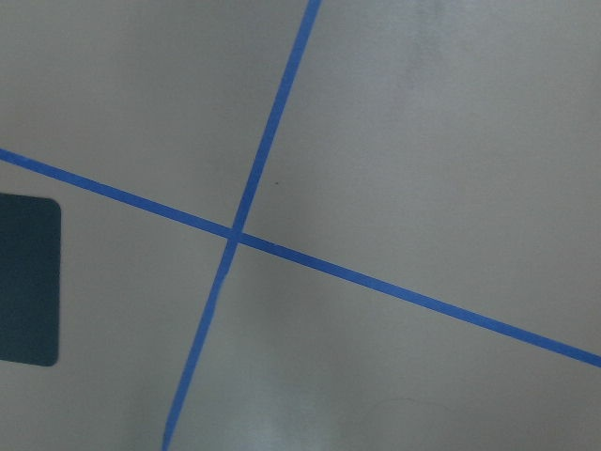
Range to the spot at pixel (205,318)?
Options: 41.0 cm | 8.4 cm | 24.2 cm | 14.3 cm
41.0 cm
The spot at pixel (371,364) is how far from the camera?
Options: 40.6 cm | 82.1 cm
40.6 cm
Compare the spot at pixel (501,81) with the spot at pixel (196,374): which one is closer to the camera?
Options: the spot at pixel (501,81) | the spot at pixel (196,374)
the spot at pixel (501,81)
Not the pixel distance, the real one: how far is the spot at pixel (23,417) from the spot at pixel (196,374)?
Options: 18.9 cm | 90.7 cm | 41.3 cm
18.9 cm
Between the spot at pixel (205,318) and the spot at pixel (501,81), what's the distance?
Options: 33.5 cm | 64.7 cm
33.5 cm
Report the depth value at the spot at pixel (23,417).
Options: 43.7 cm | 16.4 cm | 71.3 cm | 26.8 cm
43.7 cm
